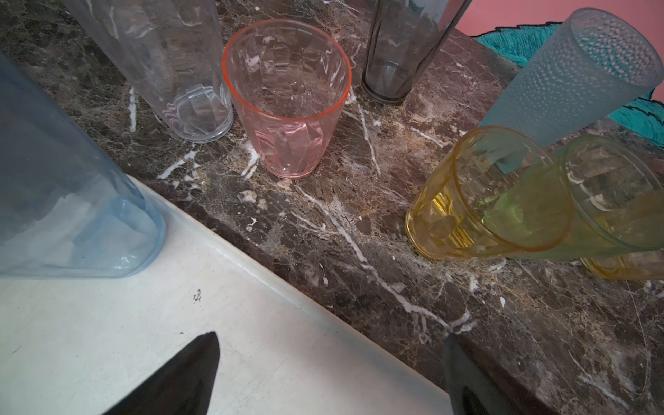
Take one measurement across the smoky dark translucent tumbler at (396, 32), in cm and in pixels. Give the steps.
True size ≈ 6.6 cm
Edges: (374, 17), (433, 57)
Size in pixels = √((433 - 374)² + (57 - 17)²) = 71 px
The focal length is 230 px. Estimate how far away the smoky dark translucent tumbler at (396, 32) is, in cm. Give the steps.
Distance from the camera = focal length × true size / size in pixels = 230 × 6.6 / 71 = 21.4 cm
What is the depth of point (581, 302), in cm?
23.1
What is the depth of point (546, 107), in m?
0.202
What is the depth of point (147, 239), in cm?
16.8
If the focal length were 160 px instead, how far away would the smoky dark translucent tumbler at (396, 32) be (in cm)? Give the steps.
Distance from the camera = focal length × true size / size in pixels = 160 × 6.6 / 71 = 14.9 cm
